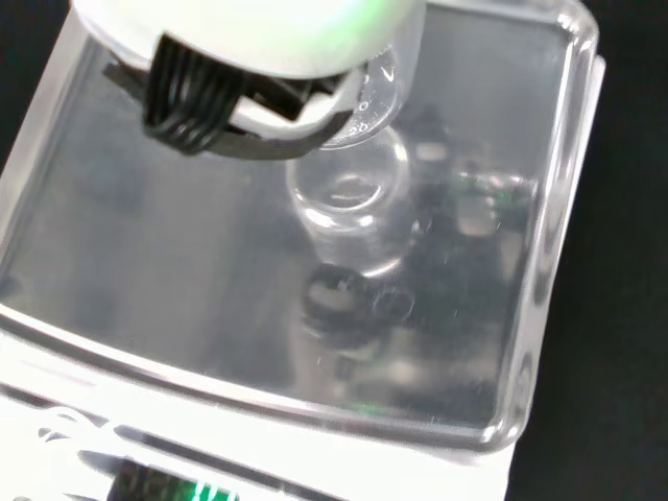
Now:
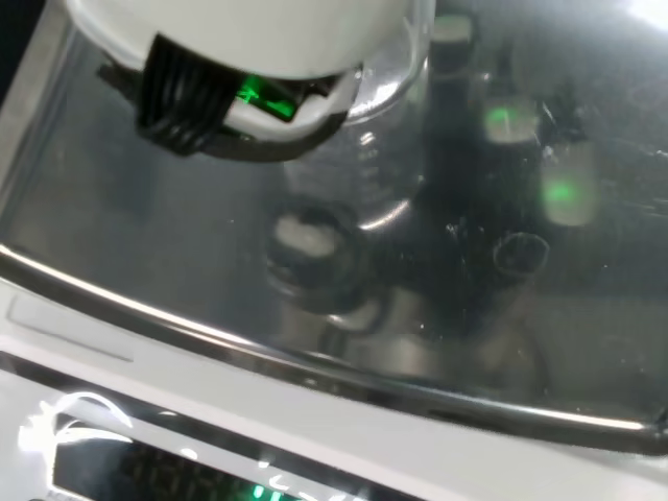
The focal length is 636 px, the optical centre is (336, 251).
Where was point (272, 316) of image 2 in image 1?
[206, 350]
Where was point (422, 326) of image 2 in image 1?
[320, 356]
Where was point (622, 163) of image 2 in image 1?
[474, 230]
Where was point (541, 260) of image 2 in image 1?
[411, 304]
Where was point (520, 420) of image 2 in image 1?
[388, 427]
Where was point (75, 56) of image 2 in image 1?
[55, 144]
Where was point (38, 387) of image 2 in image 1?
[24, 406]
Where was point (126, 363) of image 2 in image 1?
[94, 387]
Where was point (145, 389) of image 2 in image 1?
[109, 407]
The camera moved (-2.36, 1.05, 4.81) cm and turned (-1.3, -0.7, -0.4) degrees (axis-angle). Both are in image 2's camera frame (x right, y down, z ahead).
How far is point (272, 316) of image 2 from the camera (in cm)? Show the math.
In image 1: (206, 350)
Lens distortion: small
With the camera's turn undone = (206, 350) rotated by (1.3, 0.7, 0.4) degrees = (214, 334)
Disparity in x = 214 - 272 = -58 px
Pixels from centre = 214 - 336 = -122 px
Depth = (focal length * move right - pixels from centre * move ahead) / disparity = (636 * (-2.36) - (-122) * 4.81) / (-58) = (-1500.96 - (-586.82)) / (-58) = -914.14 / (-58) = 15.8 cm
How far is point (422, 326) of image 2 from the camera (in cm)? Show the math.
In image 1: (320, 356)
Lens distortion: small
With the camera's turn undone = (320, 356) rotated by (1.3, 0.7, 0.4) degrees = (327, 341)
Disparity in x = 327 - 422 = -95 px
Pixels from centre = 327 - 336 = -9 px
Depth = (focal length * move right - pixels from centre * move ahead) / disparity = (636 * (-2.36) - (-9) * 4.81) / (-95) = (-1500.96 - (-43.29)) / (-95) = -1457.67 / (-95) = 15.3 cm
